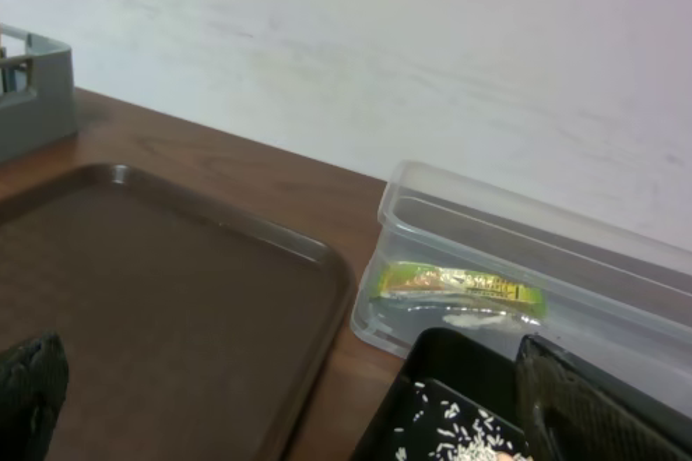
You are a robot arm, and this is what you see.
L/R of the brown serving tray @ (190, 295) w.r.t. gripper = Left
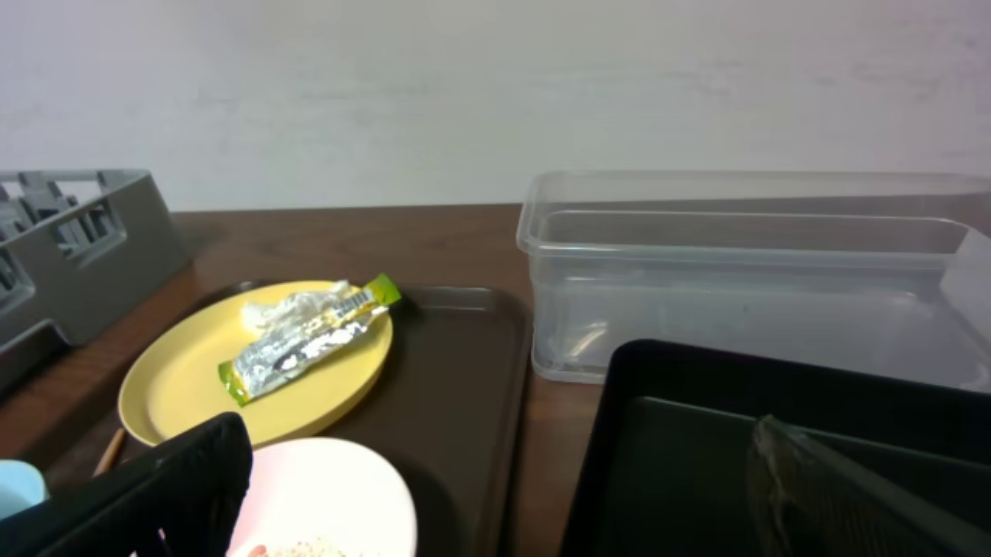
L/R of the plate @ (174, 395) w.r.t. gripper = Left
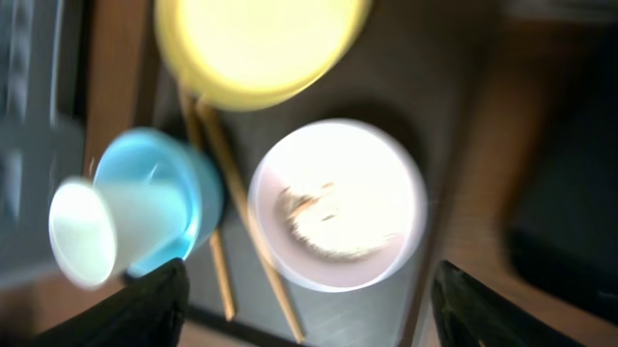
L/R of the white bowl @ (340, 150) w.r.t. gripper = Right
